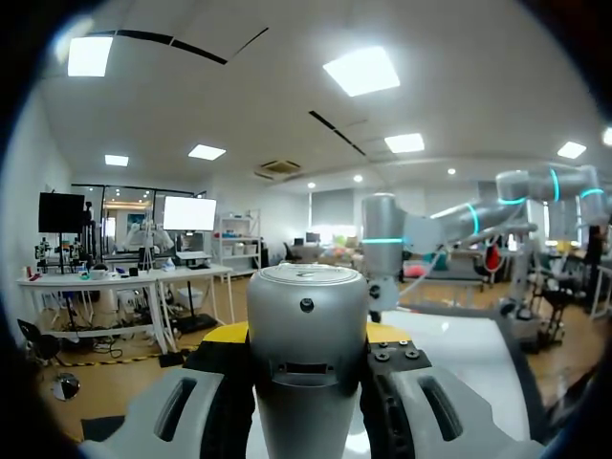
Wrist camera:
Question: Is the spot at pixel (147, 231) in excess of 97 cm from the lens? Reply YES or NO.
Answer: YES

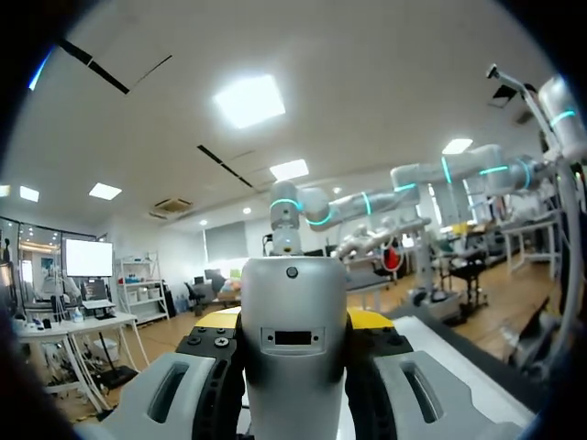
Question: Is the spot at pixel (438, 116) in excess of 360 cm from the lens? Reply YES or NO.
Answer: NO

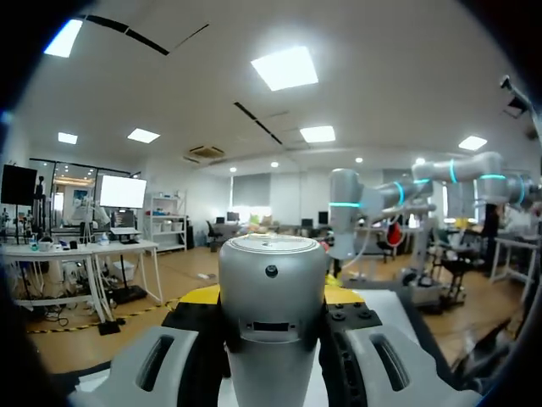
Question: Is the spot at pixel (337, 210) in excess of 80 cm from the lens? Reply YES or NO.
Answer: NO

